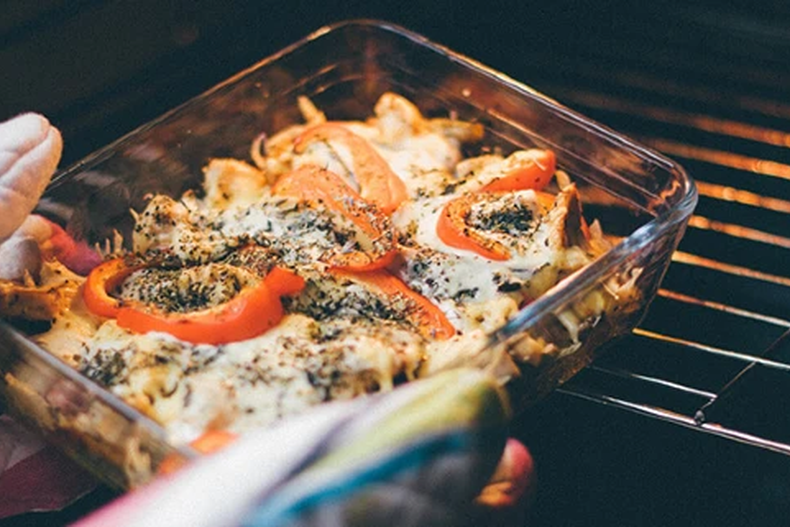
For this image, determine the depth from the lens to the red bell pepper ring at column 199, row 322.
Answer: Roughly 64.5 cm from the viewpoint.
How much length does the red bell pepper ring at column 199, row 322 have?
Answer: I'd put the red bell pepper ring at column 199, row 322 at 7.3 cm.
